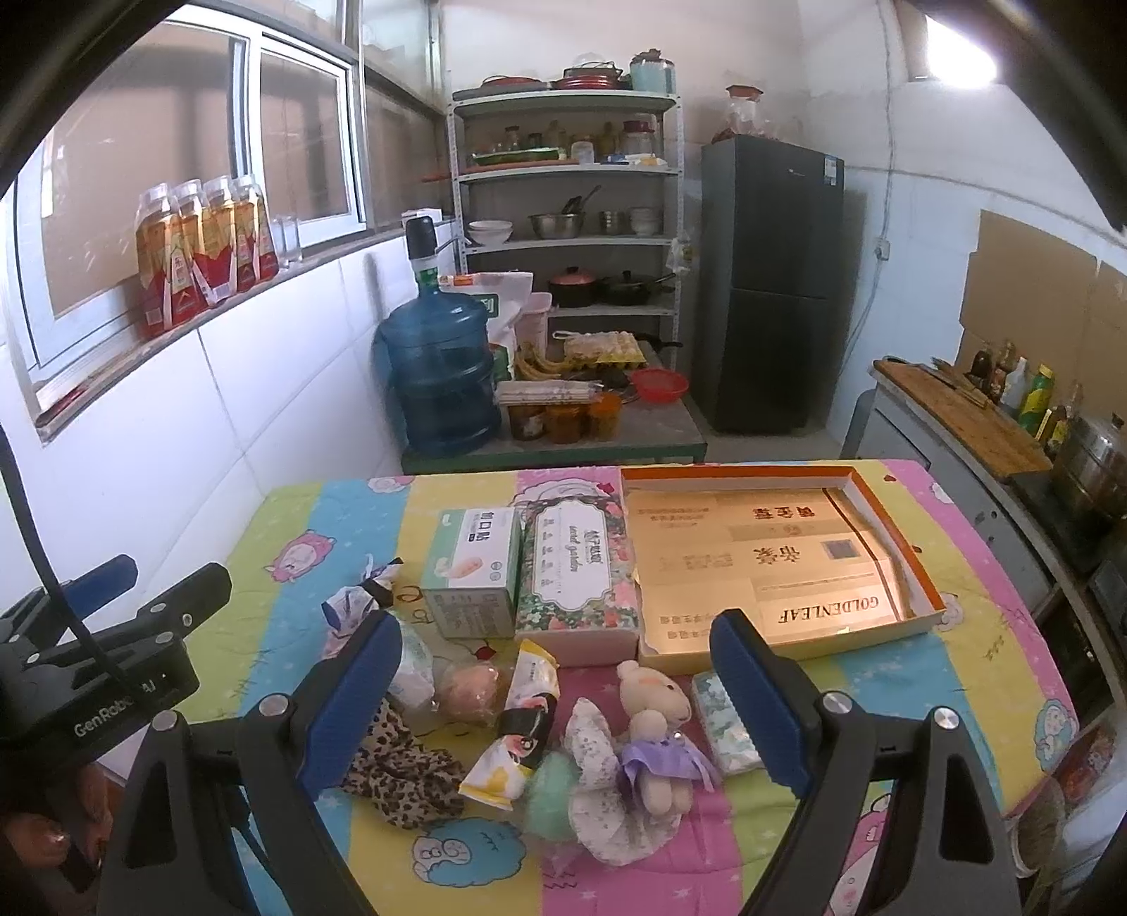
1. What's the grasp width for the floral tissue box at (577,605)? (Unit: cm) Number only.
8.4
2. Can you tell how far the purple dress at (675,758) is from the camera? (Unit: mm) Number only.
209
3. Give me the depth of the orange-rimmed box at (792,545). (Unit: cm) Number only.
38.7
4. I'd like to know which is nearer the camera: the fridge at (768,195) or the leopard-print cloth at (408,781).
leopard-print cloth
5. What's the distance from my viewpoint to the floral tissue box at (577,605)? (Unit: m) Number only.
0.292
